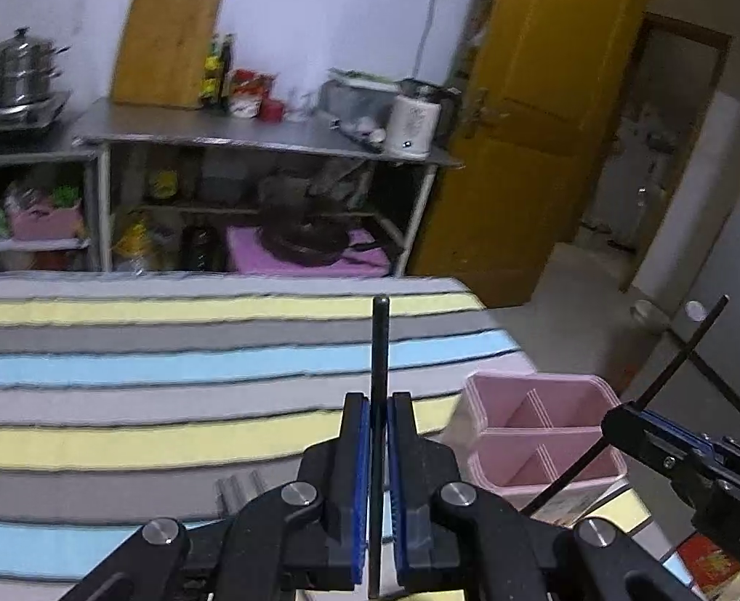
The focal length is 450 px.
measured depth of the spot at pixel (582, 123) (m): 1.7
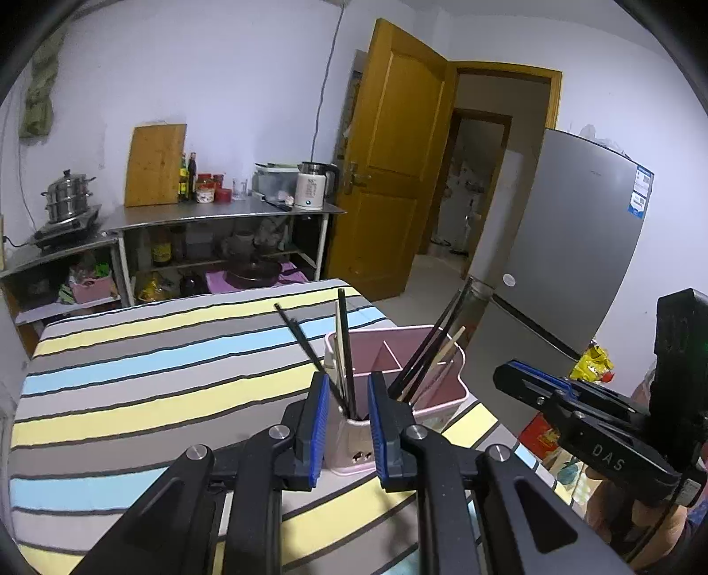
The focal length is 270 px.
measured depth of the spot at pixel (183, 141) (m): 1.0
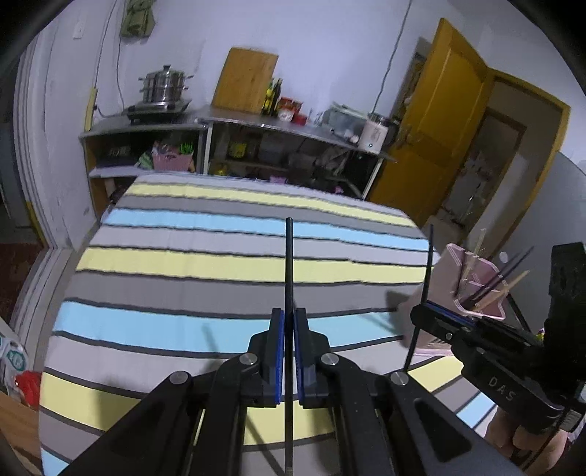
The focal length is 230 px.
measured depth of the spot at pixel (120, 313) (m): 0.2
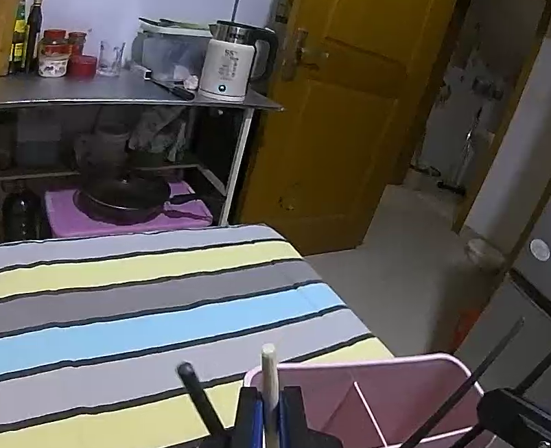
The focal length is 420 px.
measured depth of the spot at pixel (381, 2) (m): 1.4
